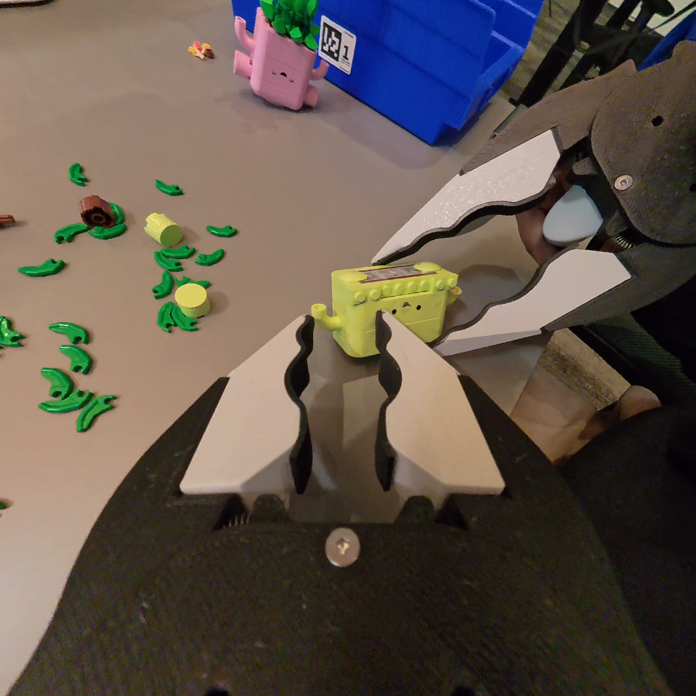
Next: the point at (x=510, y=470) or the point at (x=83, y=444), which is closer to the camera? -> the point at (x=510, y=470)
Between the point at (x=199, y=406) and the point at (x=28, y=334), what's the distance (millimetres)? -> 136 millimetres
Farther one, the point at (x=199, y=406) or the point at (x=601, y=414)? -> the point at (x=601, y=414)
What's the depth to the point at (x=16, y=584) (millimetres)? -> 110 millimetres
